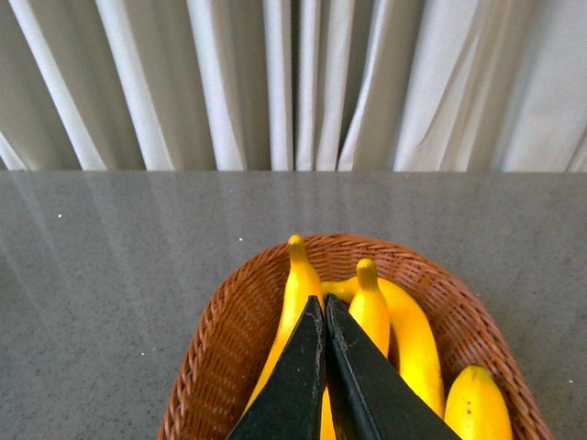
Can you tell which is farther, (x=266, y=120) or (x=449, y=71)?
(x=266, y=120)

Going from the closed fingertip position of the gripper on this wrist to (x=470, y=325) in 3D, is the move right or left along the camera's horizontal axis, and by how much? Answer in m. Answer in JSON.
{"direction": "right", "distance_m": 0.141}

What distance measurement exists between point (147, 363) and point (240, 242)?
0.201 meters

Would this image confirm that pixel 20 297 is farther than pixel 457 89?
No

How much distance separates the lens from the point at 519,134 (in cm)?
60.3

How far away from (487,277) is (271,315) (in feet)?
0.857

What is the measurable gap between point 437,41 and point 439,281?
353 millimetres

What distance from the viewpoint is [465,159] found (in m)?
0.634

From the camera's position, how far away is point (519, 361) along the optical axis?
0.339 metres

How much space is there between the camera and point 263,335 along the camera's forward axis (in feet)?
1.156

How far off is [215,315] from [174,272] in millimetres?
164

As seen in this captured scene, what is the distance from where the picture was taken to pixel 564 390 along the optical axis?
0.316m

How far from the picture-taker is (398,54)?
1.793ft

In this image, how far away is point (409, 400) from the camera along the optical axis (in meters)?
0.063

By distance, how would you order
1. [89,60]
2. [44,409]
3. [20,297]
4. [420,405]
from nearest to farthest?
1. [420,405]
2. [44,409]
3. [20,297]
4. [89,60]

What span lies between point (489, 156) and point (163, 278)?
0.581 meters

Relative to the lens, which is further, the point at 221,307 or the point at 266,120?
the point at 266,120

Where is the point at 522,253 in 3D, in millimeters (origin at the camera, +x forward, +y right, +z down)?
(464, 293, 37)

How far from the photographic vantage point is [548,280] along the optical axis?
1.388 feet

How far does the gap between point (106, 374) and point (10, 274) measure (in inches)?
8.85

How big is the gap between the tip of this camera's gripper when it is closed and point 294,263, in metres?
0.216

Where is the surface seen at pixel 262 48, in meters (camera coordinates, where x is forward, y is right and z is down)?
(0.578, -0.049, -0.281)

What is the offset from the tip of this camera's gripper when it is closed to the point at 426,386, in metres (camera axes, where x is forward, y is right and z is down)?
(0.166, 0.090, 0.096)

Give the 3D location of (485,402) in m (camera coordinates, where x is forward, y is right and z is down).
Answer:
(0.228, 0.121, 0.112)

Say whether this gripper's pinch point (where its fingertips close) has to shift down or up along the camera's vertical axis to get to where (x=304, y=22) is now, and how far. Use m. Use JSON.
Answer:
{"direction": "up", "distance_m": 0.308}

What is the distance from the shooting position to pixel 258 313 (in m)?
0.356

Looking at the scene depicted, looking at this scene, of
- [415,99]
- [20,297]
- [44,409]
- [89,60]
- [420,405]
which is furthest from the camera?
[89,60]
